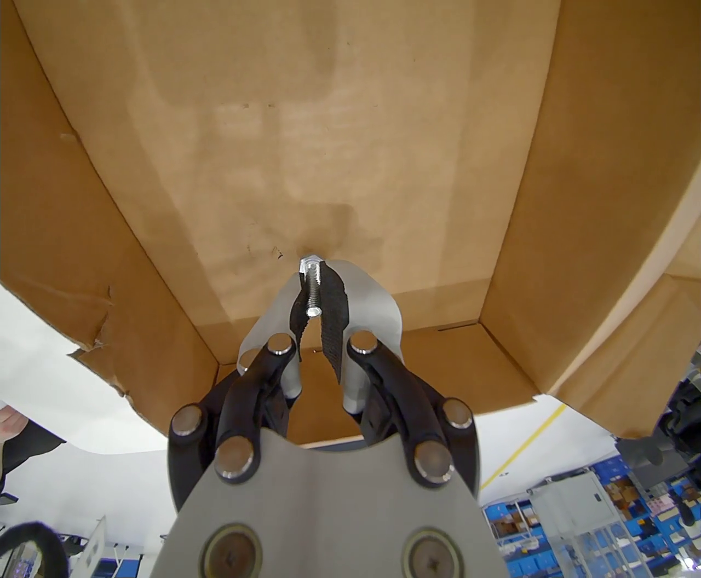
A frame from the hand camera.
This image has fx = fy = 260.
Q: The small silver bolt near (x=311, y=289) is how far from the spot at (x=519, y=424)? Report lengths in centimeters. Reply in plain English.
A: Straight-line distance, the spot at (x=519, y=424) to the small silver bolt near (x=311, y=289): 303.3 cm.
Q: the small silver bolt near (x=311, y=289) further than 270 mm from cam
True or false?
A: False.
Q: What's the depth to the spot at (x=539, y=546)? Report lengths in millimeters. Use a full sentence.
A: From the lens, the spot at (x=539, y=546) is about 3797 mm away.
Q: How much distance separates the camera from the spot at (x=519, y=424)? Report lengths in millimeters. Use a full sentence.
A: The spot at (x=519, y=424) lies at roughly 2277 mm from the camera.
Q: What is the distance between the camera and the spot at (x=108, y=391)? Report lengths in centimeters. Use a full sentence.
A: The depth of the spot at (x=108, y=391) is 21.7 cm.
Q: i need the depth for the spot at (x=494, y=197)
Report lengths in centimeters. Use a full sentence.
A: Measured from the camera, the spot at (x=494, y=197) is 13.7 cm away.
